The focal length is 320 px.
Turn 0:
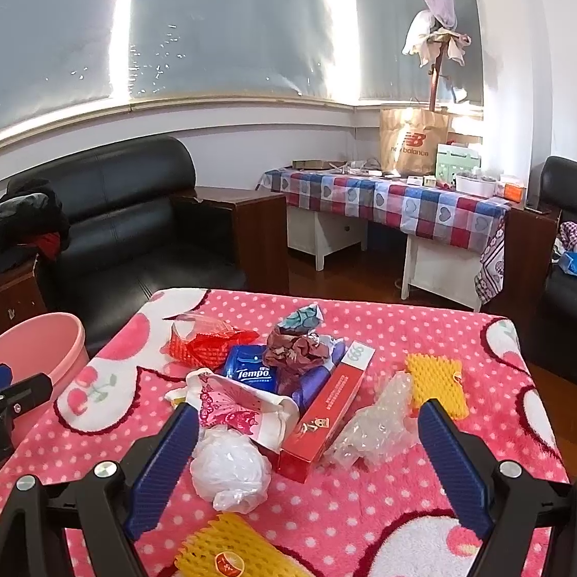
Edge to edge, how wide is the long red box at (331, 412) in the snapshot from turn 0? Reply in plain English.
It measures about 2.7 cm.

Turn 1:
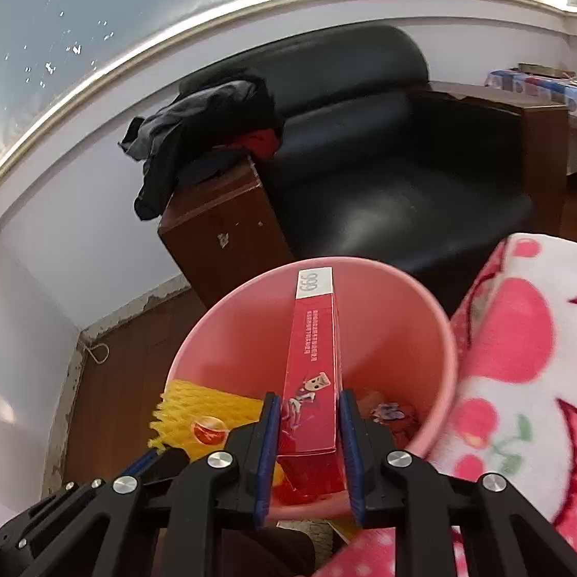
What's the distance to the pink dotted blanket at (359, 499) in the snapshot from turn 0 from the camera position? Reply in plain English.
Somewhere near 20.5 cm.

